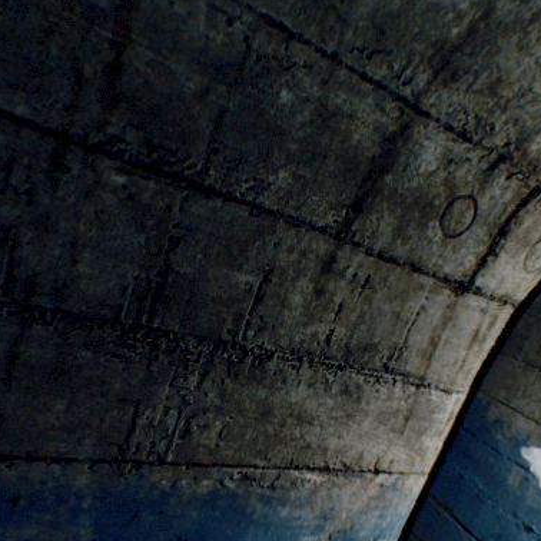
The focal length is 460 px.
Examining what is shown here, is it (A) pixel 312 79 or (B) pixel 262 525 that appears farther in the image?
(B) pixel 262 525

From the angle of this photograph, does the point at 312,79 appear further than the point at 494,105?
No

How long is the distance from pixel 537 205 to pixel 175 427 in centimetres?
116

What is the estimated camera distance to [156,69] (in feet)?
2.86

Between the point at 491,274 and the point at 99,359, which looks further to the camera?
the point at 491,274

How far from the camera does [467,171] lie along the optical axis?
1190mm

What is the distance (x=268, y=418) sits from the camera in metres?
1.21

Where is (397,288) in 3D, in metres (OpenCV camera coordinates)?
(0.35, 0.06, 1.28)

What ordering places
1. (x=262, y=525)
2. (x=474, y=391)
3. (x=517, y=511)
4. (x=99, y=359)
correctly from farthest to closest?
(x=517, y=511) > (x=474, y=391) > (x=262, y=525) > (x=99, y=359)

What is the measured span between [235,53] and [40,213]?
463 millimetres

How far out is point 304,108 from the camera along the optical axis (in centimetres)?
99

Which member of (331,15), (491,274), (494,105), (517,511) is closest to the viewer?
(331,15)

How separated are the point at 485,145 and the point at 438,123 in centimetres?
16

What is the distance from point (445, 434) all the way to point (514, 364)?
2.10 metres

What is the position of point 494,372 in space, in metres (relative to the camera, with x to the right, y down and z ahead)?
(1.71, 0.80, 3.42)

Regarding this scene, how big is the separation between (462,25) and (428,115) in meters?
0.17

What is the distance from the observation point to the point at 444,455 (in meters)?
1.58

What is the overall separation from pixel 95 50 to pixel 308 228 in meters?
0.54

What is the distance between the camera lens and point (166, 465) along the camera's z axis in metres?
1.11

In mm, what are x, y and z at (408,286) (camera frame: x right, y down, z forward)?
(388, 54, 1294)

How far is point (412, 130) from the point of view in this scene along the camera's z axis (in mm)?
1087

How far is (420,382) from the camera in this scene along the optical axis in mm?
1430

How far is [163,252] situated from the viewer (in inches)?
39.0
